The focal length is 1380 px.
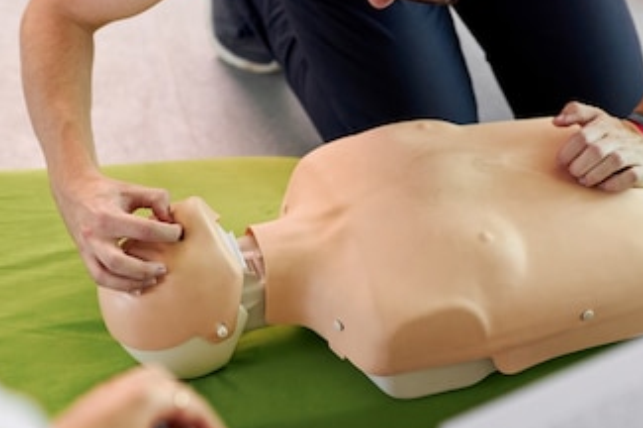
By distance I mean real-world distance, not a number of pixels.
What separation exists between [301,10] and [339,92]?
15cm

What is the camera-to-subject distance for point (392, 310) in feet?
5.67

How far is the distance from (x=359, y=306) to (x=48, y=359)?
0.46 metres

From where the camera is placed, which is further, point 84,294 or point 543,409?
point 84,294

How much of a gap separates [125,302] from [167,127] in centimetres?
91

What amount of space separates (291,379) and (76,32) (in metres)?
0.56

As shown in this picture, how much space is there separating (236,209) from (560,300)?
0.58 m

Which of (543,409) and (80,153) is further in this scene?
(80,153)

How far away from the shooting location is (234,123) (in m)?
2.65

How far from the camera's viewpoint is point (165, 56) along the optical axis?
2817 millimetres

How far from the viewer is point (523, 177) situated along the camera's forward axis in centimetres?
186

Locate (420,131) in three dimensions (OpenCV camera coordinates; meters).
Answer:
(0.14, -0.11, 1.91)

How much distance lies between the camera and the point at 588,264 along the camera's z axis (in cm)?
179

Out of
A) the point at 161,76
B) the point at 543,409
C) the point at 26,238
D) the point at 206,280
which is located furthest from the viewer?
the point at 161,76

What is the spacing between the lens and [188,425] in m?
1.10

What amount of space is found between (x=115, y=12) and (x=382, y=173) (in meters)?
0.42

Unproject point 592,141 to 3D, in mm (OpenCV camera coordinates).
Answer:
(367, -98, 1871)

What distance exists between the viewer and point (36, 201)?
2175mm

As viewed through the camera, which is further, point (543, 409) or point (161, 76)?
point (161, 76)

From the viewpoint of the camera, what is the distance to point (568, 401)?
1.05 m

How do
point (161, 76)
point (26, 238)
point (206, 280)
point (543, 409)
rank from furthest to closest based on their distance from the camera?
1. point (161, 76)
2. point (26, 238)
3. point (206, 280)
4. point (543, 409)

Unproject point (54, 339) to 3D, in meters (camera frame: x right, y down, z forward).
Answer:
(-0.38, 0.18, 1.94)

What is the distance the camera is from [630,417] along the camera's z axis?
3.45 ft
